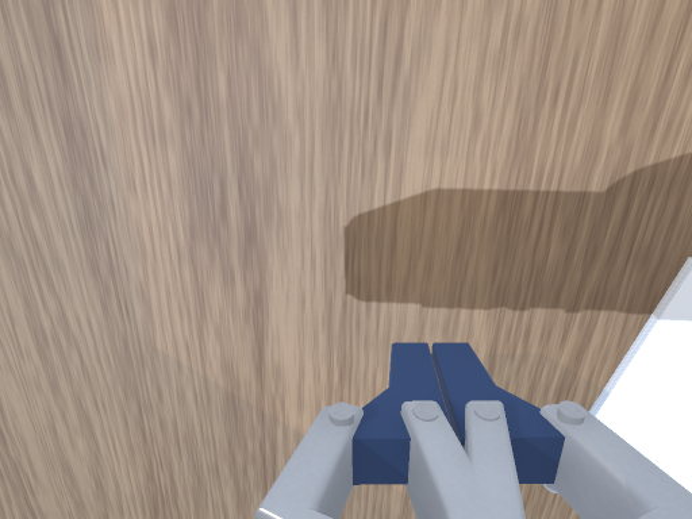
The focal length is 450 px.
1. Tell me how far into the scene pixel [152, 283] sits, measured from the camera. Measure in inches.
Roughly 5.5 in from the viewpoint.
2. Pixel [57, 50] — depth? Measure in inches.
It's about 4.5 in away.
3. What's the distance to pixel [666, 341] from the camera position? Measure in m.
Around 0.130 m.
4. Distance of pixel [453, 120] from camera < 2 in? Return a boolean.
false
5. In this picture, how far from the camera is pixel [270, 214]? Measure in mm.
It's roughly 127 mm from the lens.
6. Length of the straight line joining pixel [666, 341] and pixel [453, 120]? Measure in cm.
It comes to 8.9 cm.
